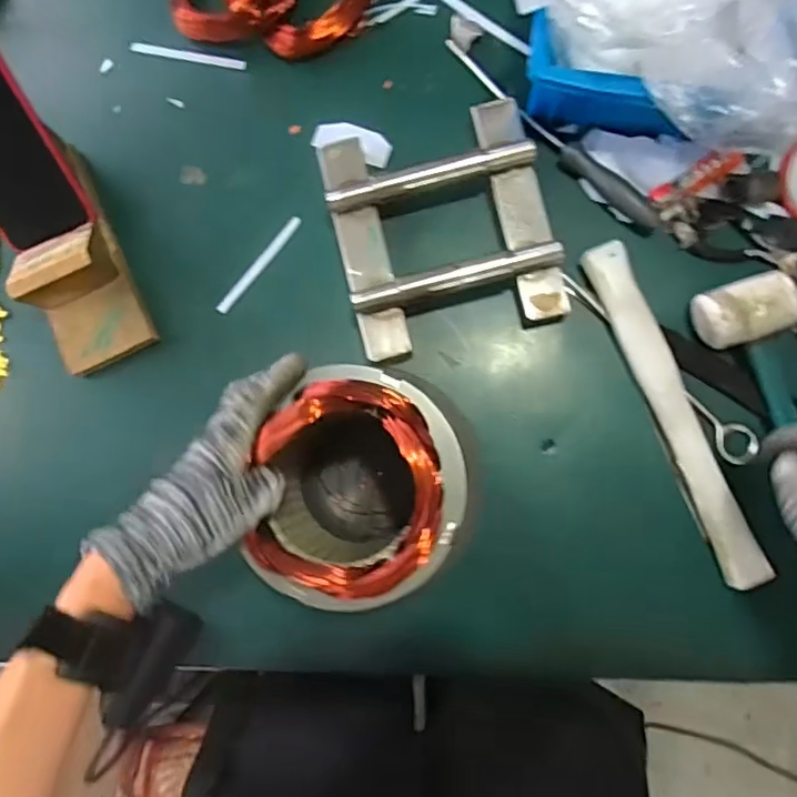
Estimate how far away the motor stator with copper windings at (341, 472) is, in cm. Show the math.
Opposite edges: (351, 363), (351, 612)
Actual span ≈ 18.0 cm
Apparent span = 612 − 363 = 249 px
Focal length ≈ 640 px
Distance from the camera = focal length × actual span / apparent span = 640 × 18.0 / 249 = 46.3 cm
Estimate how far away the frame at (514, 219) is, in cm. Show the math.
Opposite edges: (479, 103), (534, 323)
Actual span ≈ 19.5 cm
Apparent span = √((534 − 479)² + (323 − 103)²) = 227 px
Distance from the camera = focal length × actual span / apparent span = 640 × 19.5 / 227 = 55.0 cm
